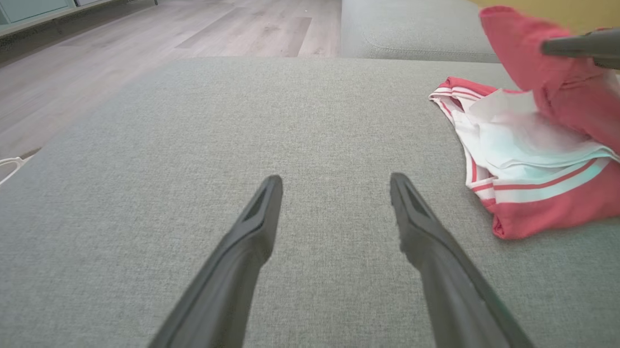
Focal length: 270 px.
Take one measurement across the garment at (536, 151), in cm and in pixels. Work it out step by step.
Actual span ≈ 13.0 cm
Opposite edges: (480, 198), (619, 84)
Span in the image = √((619 − 480)² + (198 − 84)²) = 180 px
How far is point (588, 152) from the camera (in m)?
0.211
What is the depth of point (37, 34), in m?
1.699
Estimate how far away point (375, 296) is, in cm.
16.8
